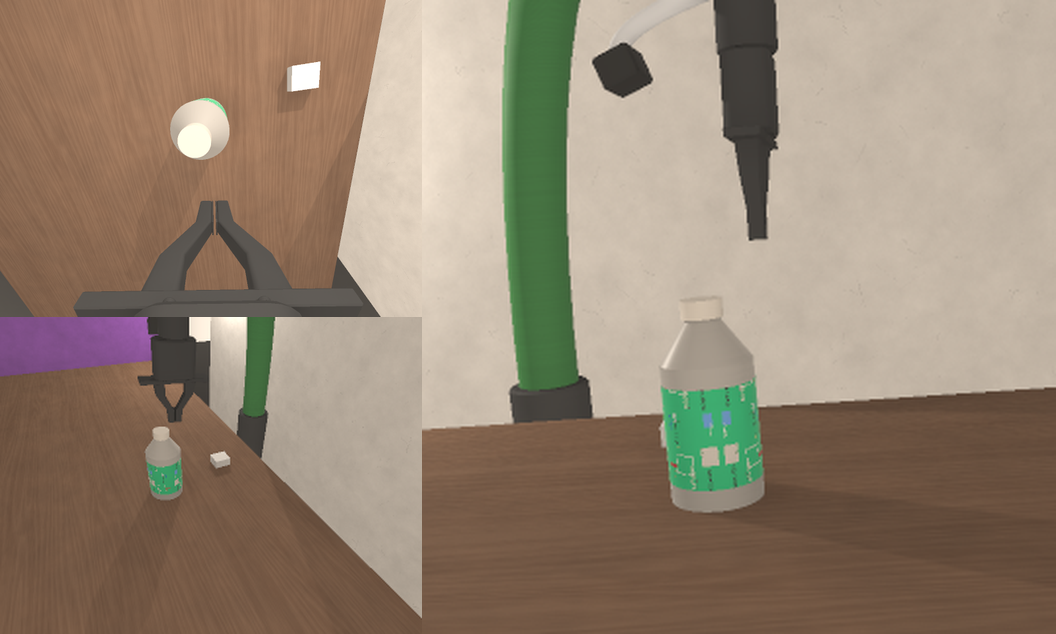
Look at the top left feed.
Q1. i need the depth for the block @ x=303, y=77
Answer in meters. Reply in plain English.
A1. The block @ x=303, y=77 appears at a camera distance of 0.242 m.

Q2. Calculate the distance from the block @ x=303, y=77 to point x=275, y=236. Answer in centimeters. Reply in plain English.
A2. The distance separating the block @ x=303, y=77 and point x=275, y=236 is roughly 30.2 cm.

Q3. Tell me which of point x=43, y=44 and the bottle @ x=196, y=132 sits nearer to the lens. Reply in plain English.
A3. Between the bottle @ x=196, y=132 and point x=43, y=44, the nearer to the camera turns out to be the bottle @ x=196, y=132.

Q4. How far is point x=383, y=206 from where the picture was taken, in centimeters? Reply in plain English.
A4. In camera coordinates, point x=383, y=206 has a depth of 55.4 cm.

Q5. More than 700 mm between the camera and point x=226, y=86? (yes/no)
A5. No

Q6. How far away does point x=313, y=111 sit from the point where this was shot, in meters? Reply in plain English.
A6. From where the picture was taken, point x=313, y=111 is about 0.275 m away.

